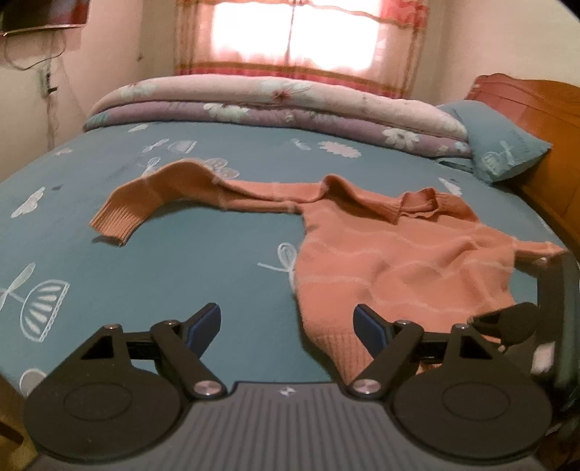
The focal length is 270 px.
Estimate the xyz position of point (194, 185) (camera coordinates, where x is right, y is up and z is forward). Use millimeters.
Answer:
(-163, 103, 446)

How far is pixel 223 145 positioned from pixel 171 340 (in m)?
0.77

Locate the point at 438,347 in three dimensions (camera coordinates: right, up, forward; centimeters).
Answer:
(5.7, -3.9, 8.5)

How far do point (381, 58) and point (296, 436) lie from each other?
2.67 meters

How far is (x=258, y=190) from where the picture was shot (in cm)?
48.3

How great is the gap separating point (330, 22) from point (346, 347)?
99.90 inches

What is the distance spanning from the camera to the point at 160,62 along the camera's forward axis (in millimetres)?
1947

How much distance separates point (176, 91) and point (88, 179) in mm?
639

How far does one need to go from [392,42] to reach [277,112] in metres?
1.80

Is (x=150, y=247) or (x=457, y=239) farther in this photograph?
(x=457, y=239)

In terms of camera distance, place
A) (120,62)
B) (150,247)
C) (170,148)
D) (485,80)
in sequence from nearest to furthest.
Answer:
(150,247) < (170,148) < (485,80) < (120,62)

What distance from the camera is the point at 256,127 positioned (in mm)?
983

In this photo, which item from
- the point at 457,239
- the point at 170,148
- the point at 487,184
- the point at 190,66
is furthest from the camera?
the point at 190,66

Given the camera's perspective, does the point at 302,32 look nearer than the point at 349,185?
No

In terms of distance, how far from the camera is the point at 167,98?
953 mm

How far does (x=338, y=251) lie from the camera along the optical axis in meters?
0.39

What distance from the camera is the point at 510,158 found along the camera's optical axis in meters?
0.80

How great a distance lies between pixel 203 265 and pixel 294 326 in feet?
0.50

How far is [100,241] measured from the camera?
1.186ft

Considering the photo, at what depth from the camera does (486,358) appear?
64 mm

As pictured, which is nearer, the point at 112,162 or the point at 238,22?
the point at 112,162

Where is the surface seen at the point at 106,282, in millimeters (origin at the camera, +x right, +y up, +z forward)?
(-244, -51, 301)

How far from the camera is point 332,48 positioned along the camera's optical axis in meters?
1.90
